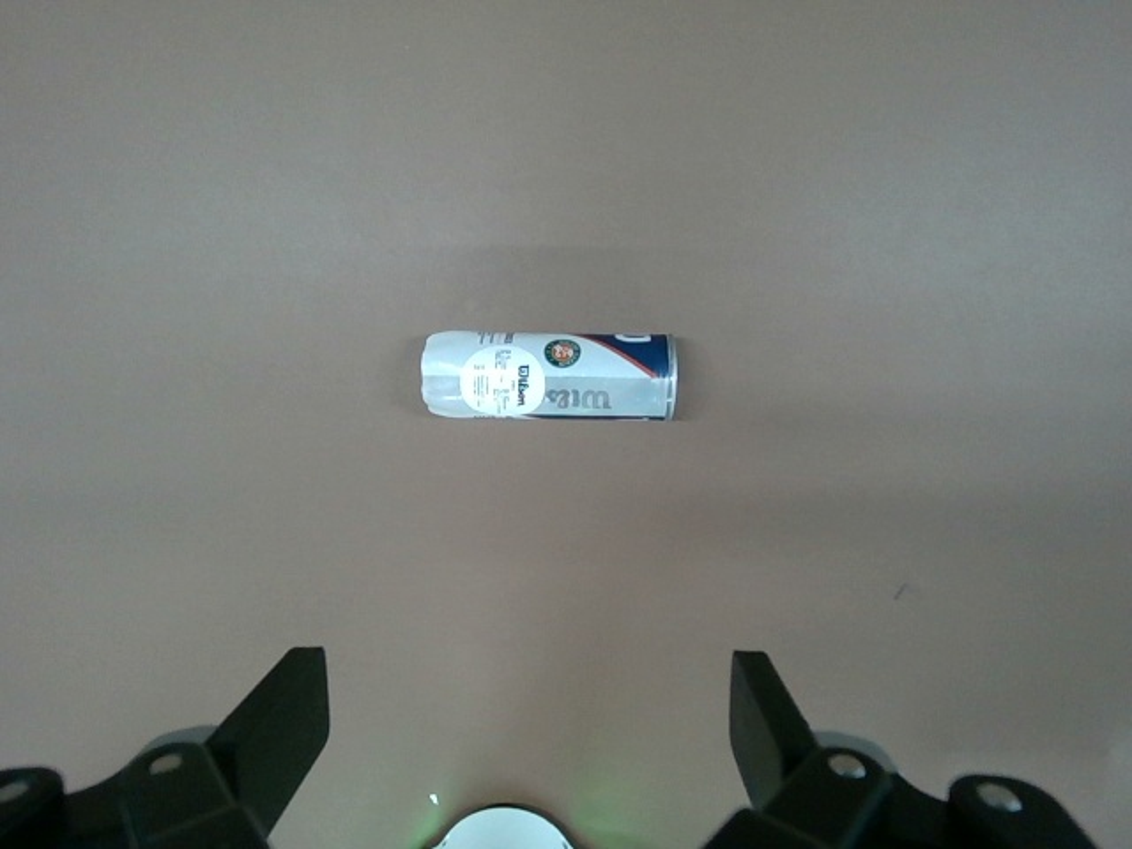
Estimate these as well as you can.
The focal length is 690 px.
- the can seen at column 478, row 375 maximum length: 210 mm.
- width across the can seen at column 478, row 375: 71 mm.
